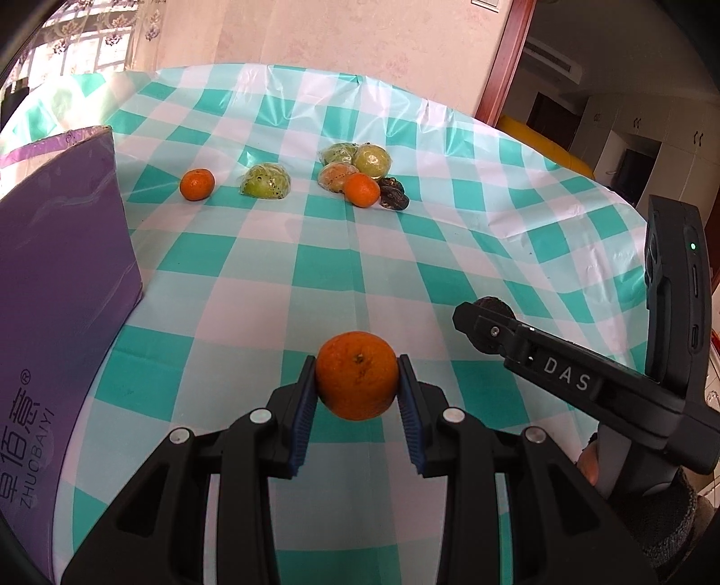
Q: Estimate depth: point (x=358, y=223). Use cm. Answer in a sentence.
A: Point (x=358, y=223) has a depth from the camera of 29.3 cm.
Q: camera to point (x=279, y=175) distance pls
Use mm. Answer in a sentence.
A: The distance between the lens and point (x=279, y=175) is 288 mm.
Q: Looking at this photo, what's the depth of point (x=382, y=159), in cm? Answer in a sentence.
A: Along the camera's viewing axis, point (x=382, y=159) is 36.5 cm out.
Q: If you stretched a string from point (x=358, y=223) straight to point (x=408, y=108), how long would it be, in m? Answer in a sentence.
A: The straight-line distance between point (x=358, y=223) and point (x=408, y=108) is 0.280 m.
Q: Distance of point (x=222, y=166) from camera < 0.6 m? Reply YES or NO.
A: YES
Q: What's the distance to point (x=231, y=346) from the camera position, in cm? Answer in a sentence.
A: Point (x=231, y=346) appears at a camera distance of 14.9 cm.
